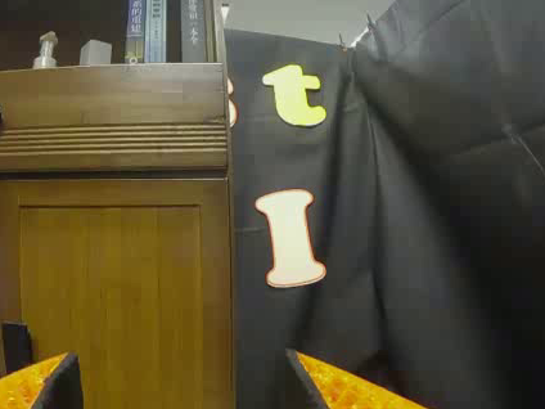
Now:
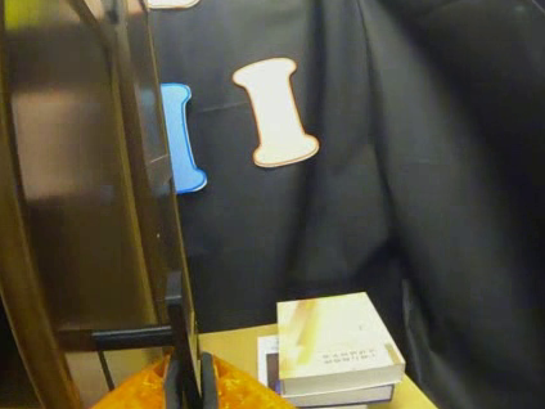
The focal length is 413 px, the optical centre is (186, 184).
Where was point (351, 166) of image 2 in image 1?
[351, 290]
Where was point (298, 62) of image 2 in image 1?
[315, 194]
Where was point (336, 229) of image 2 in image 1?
[332, 342]
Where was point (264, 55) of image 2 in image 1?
[285, 186]
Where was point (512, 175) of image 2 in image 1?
[495, 301]
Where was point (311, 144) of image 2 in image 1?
[319, 270]
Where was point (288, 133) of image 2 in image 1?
[300, 258]
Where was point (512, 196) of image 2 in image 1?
[494, 318]
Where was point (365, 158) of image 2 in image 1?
[364, 284]
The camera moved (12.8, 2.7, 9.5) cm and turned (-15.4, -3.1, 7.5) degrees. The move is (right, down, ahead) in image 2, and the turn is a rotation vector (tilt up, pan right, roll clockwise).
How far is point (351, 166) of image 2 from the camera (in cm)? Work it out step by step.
Match in image 1: (351, 290)
Lens distortion: too large to triangulate
Depth: about 105.0 cm
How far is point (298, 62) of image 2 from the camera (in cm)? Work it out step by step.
Match in image 1: (315, 194)
Lens distortion: too large to triangulate
Depth: about 107.1 cm
